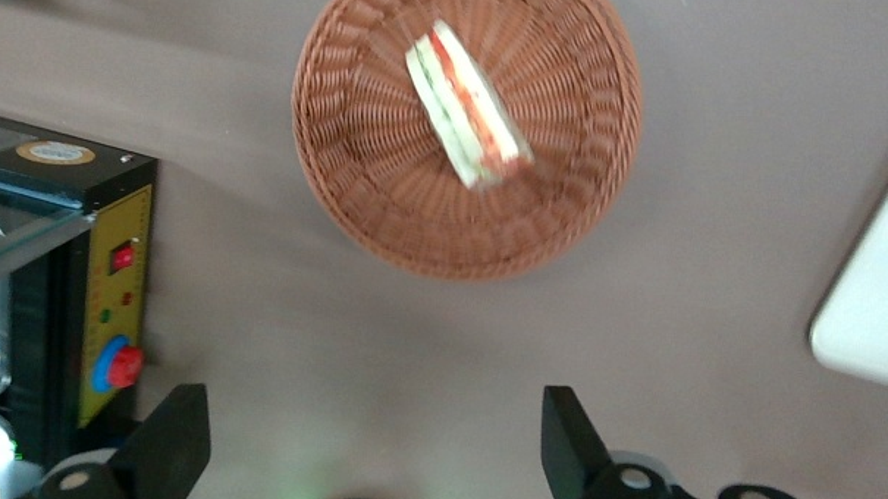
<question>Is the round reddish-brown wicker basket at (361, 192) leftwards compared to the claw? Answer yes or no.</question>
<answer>Yes.</answer>
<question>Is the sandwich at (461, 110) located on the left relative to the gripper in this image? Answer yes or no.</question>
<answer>No.</answer>
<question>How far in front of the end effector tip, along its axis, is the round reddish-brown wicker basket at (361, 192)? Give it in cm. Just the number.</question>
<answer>38.1</answer>
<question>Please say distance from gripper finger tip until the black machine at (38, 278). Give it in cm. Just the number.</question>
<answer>42.5</answer>
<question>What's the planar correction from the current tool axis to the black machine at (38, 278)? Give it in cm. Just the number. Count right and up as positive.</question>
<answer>-30.0, -5.1</answer>
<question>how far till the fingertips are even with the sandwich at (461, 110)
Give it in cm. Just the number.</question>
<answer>29.3</answer>
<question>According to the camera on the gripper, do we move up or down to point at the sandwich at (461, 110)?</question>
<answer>up</answer>
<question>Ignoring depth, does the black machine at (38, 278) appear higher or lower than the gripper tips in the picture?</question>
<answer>Higher.</answer>
